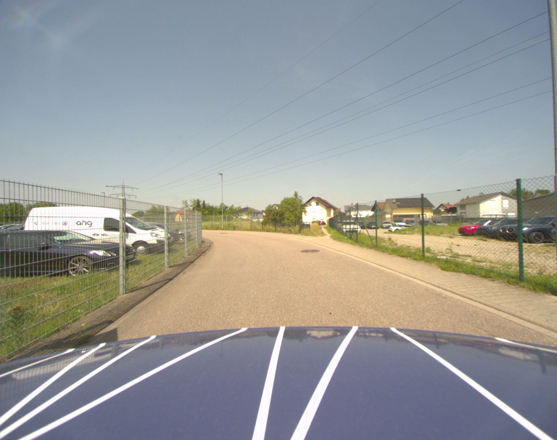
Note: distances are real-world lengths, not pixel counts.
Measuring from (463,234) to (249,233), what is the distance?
1983 centimetres

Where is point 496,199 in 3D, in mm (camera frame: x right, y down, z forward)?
(51420, -4734, 49574)

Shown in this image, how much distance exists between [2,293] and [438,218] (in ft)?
189

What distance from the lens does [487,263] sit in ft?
28.0

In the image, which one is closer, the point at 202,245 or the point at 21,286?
the point at 21,286

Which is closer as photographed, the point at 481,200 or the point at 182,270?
the point at 182,270

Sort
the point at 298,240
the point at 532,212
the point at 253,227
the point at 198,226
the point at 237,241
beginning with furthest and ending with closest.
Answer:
the point at 532,212 > the point at 253,227 > the point at 237,241 > the point at 298,240 > the point at 198,226

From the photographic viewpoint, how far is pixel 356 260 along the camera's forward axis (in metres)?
7.86

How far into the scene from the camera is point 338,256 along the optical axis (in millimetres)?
8989

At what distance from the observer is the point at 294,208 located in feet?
166

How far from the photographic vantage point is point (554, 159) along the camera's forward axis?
338 centimetres

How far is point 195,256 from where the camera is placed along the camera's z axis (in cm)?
1032

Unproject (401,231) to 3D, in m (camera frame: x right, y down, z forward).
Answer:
(15.45, 1.44, 26.77)

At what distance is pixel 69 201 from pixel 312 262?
666cm

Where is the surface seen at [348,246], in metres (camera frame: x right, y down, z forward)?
(3.76, 1.41, 11.47)

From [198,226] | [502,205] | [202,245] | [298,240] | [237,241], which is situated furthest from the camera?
[502,205]

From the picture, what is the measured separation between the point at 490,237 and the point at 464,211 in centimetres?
5314

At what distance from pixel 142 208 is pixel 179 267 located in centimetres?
296

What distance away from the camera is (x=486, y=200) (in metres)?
50.1

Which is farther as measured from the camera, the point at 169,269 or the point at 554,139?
the point at 169,269

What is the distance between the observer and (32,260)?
9.51 ft

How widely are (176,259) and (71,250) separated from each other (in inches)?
223

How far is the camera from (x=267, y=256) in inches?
378
